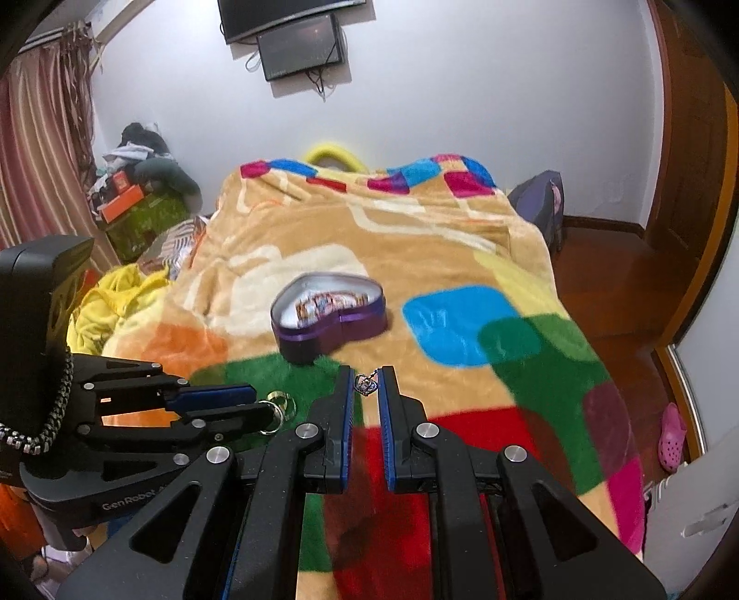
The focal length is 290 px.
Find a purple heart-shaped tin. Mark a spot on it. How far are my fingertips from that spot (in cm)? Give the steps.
Where the fingertips would meet: at (362, 384), depth ≈ 12.9 cm
Purple heart-shaped tin: at (311, 305), depth ≈ 26.3 cm
Ahead = object depth - fingertip depth = 26.3 - 12.9 = 13.4 cm
Right of the fingertips ≈ -4.6 cm
Down from the fingertips ≈ -3.7 cm
Total distance = √(ahead² + right² + down²) = √(13.4² + (-4.6)² + (-3.7)²) = 14.6 cm
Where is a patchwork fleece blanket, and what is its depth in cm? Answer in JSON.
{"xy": [481, 340], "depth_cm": 21.8}
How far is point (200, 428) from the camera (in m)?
0.111
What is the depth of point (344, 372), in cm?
11.3
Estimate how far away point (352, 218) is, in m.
0.400
